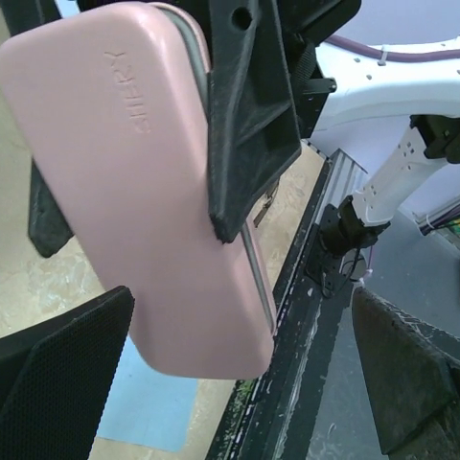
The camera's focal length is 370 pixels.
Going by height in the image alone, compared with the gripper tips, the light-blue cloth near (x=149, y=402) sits lower.
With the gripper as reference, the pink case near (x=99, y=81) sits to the left.
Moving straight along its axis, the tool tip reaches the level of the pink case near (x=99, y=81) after 32 mm.
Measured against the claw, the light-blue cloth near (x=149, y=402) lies left.
